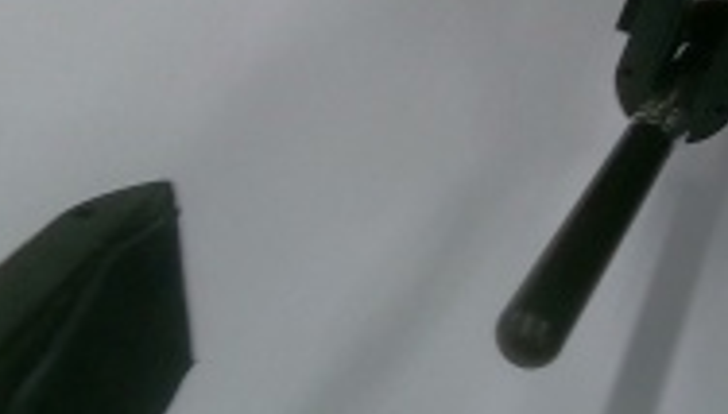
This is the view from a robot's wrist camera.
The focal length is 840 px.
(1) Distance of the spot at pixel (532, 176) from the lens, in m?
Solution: Estimated at 0.270 m.
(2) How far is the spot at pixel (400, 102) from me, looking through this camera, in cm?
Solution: It's 29.2 cm away.
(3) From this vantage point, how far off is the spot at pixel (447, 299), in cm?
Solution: About 24.4 cm.
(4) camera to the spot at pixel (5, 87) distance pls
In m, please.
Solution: That's 0.305 m.
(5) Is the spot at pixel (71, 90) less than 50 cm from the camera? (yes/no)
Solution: Yes
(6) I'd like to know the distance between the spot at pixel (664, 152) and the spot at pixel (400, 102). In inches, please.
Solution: Close to 4.9 in.
